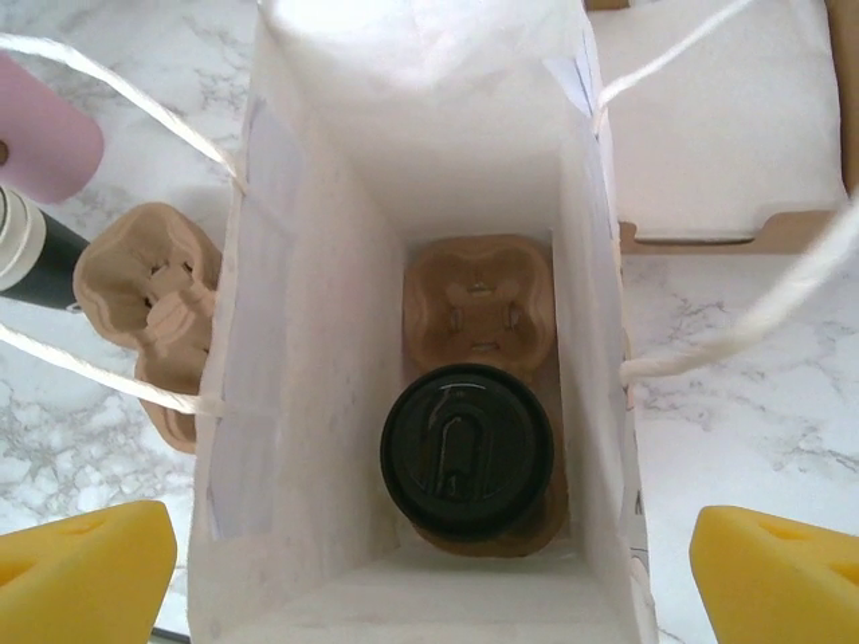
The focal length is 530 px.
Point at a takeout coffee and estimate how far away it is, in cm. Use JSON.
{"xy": [466, 452], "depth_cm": 25.3}
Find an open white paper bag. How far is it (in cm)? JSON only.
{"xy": [316, 404], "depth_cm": 22.6}
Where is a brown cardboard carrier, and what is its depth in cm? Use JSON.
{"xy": [479, 302], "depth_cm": 40.7}
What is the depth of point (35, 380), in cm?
49.3
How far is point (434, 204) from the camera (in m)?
0.329
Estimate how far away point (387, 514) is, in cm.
30.7
